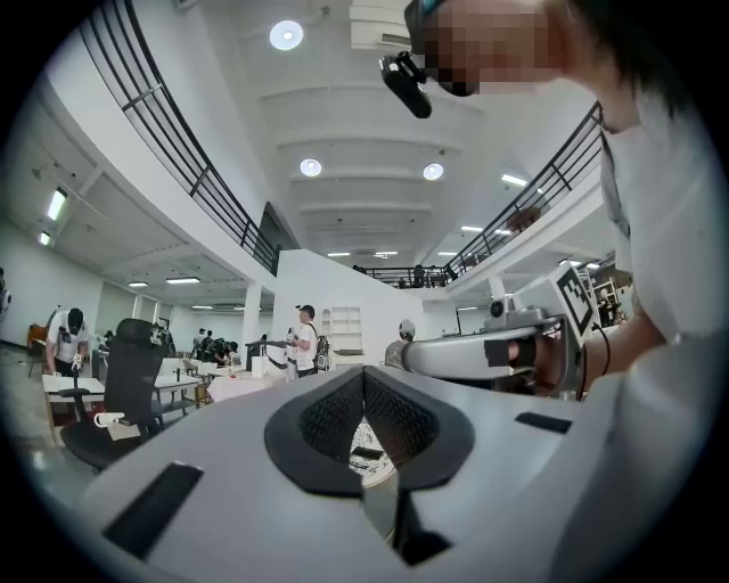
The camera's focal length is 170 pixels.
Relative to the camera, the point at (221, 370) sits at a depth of 2.2 m.
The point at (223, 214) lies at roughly 2.5 m from the camera.
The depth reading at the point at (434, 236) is 7.1 m.
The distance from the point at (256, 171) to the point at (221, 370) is 4.3 m.
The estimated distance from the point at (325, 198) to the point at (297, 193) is 0.9 m.
